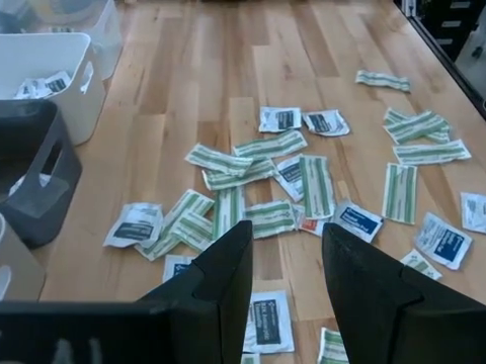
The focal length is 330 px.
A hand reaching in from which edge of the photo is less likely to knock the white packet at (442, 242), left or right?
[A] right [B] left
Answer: B
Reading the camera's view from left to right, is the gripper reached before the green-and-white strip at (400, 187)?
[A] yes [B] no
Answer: A
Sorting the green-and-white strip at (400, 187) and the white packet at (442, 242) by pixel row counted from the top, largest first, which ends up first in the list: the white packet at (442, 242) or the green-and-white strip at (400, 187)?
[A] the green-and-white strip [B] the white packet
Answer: B
